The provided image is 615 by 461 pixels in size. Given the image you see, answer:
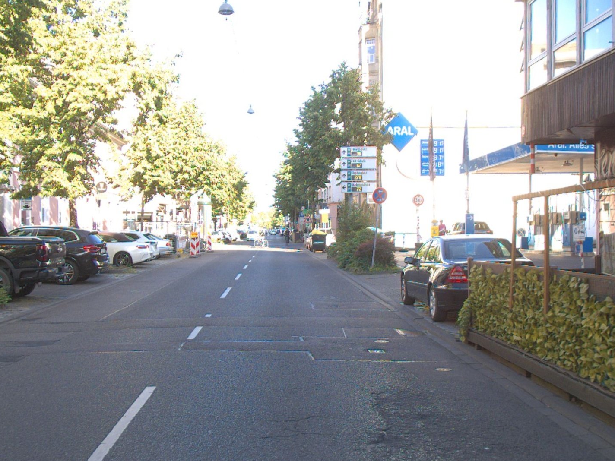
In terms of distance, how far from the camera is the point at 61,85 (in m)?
22.6

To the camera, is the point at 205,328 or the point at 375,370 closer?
the point at 375,370

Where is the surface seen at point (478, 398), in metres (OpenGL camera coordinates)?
(1.64, -1.53, -6.71)

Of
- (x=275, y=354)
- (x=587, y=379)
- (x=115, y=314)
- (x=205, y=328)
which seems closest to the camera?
(x=587, y=379)

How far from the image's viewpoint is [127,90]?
73.9 feet

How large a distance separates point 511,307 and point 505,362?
62cm

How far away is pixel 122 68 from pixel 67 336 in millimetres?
13149

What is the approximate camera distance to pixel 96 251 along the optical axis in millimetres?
20731

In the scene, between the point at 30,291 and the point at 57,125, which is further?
the point at 57,125

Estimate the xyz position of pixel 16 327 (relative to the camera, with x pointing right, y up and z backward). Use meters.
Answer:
(-4.93, -1.57, -11.73)

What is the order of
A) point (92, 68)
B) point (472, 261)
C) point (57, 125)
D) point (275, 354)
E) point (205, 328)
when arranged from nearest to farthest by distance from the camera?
1. point (275, 354)
2. point (472, 261)
3. point (205, 328)
4. point (92, 68)
5. point (57, 125)

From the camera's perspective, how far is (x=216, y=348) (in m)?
9.17

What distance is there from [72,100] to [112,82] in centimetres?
136

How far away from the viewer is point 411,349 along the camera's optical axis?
9.19 meters

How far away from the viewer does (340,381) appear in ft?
23.8

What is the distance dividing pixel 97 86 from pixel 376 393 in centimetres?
1703

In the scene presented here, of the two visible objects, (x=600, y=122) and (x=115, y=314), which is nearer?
(x=115, y=314)

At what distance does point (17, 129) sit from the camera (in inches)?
1058

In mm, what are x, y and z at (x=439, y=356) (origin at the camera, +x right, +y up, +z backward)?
(1662, -1518, -8861)

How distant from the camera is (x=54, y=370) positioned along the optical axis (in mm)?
7845

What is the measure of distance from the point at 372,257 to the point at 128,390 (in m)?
19.0

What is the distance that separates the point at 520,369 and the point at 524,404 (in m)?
1.41

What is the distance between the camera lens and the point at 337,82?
36733mm
